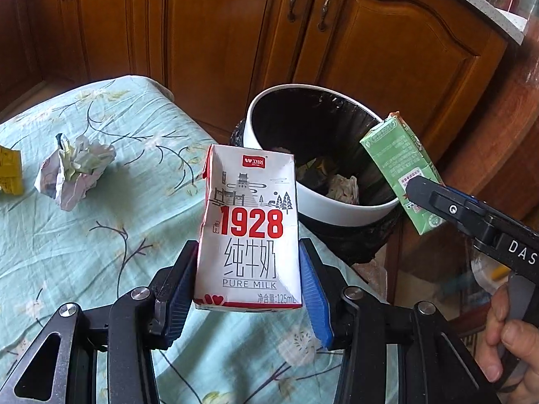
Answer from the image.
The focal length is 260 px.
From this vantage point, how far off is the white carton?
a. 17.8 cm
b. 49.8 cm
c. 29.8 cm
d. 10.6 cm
d
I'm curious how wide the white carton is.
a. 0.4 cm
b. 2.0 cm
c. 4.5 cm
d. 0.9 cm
c
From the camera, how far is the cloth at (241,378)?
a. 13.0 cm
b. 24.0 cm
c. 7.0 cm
a
